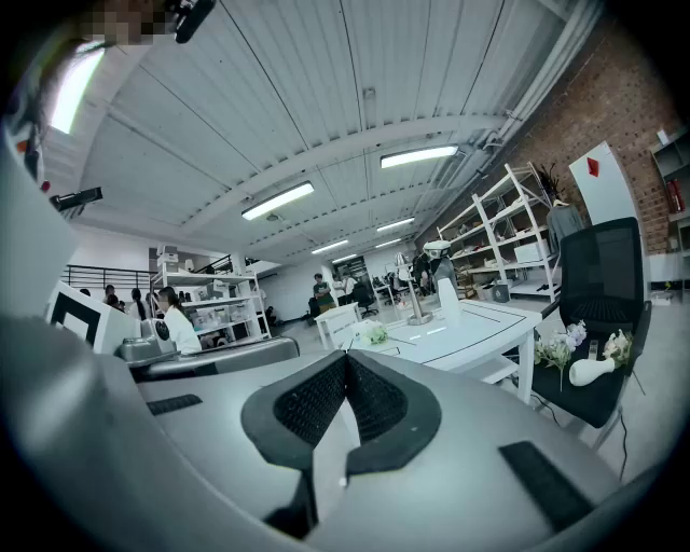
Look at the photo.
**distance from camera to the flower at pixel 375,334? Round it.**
Approx. 0.7 metres

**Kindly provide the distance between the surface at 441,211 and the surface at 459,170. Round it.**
Approx. 2.2 metres

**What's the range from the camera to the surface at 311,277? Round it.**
Approx. 5.1 metres

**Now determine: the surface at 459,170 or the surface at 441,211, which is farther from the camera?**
The surface at 441,211

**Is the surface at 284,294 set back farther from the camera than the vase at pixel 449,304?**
Yep

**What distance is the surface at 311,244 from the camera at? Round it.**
Approx. 5.0 metres

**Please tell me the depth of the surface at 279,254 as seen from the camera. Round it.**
Approx. 5.0 metres

